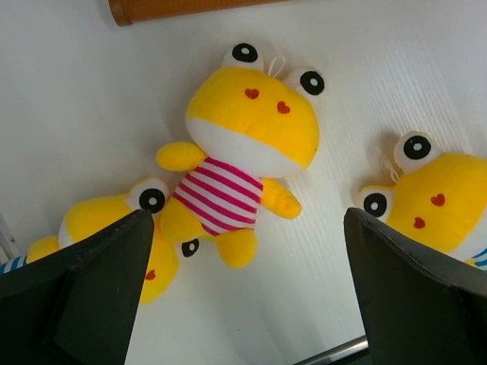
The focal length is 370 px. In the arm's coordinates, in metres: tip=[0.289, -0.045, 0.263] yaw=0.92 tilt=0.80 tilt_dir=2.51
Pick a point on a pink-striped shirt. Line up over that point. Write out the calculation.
Pink-striped shirt: at (224, 194)
Where the gripper would land: (253, 177)
Offset right in the picture ≈ -0.025 m
Offset up in the picture ≈ -0.014 m
Picture right, in the arm's axes = (cos(yaw), sin(yaw)) = (cos(0.92), sin(0.92)) = (0.606, 0.796)
Picture up, in the arm's axes = (-sin(yaw), cos(yaw)) = (-0.796, 0.606)
Move = offset right × picture right + offset up × picture up = -0.025 × (0.606, 0.796) + (-0.014) × (-0.796, 0.606) = (-0.004, -0.028) m
Target = tip + move = (0.289, -0.045) + (-0.004, -0.028) = (0.285, -0.073) m
Distance to move = √((-0.004)² + (-0.028)²) = 0.028 m
Lined up before the move (within 0.02 m)? 0.028 ≥ 0.02, so no
